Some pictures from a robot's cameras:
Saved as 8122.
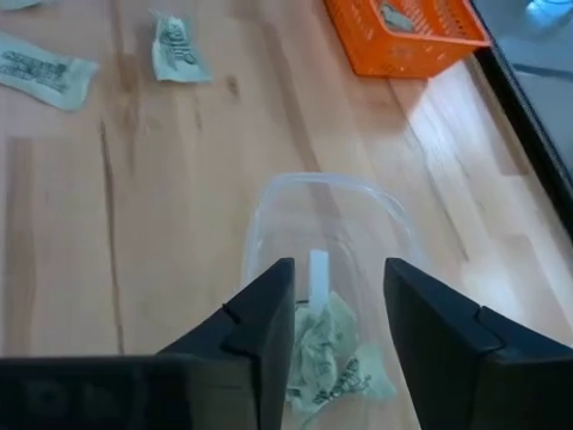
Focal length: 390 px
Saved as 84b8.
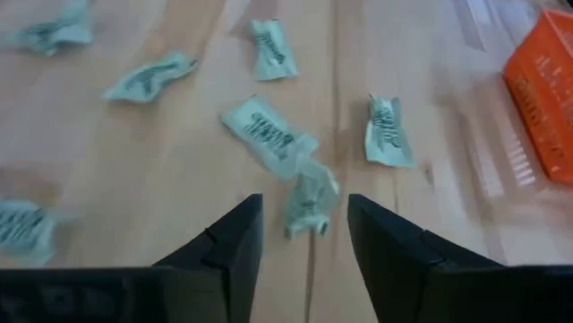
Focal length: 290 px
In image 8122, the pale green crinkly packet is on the left.
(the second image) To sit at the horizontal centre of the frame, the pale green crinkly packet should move right.
